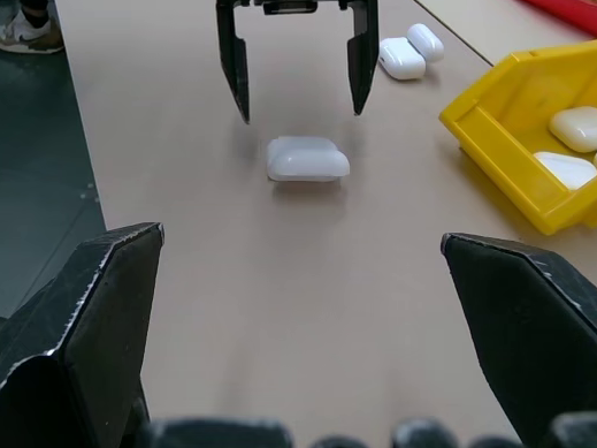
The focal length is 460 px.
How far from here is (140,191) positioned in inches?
11.06

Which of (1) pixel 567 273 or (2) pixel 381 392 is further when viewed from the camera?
(2) pixel 381 392

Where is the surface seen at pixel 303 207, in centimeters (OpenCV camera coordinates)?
(0.3, -1.0, 28.9)

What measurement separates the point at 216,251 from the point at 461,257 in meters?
0.18

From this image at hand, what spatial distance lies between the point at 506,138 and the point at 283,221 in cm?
15.4

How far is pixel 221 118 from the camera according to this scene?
335 mm

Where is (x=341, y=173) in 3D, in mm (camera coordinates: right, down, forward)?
(27, -33, 293)

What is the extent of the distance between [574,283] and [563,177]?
0.27m

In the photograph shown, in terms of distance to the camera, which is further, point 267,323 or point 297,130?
point 297,130

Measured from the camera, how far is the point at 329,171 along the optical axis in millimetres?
291

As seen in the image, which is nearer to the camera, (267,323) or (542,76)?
(267,323)

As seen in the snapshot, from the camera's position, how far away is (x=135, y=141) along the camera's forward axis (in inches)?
12.16

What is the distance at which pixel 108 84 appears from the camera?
1.138 ft

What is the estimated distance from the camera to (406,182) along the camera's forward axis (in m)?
0.32

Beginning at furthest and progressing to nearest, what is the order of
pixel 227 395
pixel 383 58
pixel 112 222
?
pixel 383 58, pixel 112 222, pixel 227 395

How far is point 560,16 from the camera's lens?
1.751 feet

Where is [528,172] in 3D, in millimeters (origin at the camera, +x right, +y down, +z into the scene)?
(142, -32, 285)

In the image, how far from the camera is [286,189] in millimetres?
297

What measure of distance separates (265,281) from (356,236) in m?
0.07

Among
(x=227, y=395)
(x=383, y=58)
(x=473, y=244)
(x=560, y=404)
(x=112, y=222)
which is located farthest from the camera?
(x=383, y=58)

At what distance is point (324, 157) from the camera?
292 mm

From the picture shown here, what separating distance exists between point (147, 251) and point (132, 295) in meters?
0.01

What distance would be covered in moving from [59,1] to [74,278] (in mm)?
469
